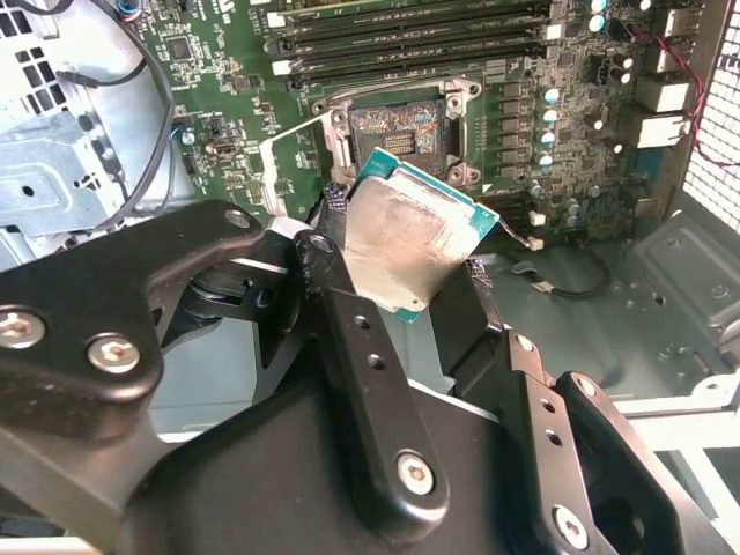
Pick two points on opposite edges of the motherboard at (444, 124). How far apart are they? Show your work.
Real size ≈ 30.0 cm
Edge pixels: (178, 124), (687, 124)
Apparent size = 687 - 178 = 509 px
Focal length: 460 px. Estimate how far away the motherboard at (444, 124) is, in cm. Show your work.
Distance from the camera = focal length × real size / apparent size = 460 × 30.0 / 509 = 27.1 cm
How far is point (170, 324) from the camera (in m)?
0.095
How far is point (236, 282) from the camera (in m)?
0.103
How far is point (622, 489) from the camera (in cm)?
9.1
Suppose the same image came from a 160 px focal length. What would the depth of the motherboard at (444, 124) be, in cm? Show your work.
Distance from the camera = focal length × real size / apparent size = 160 × 30.0 / 509 = 9.4 cm
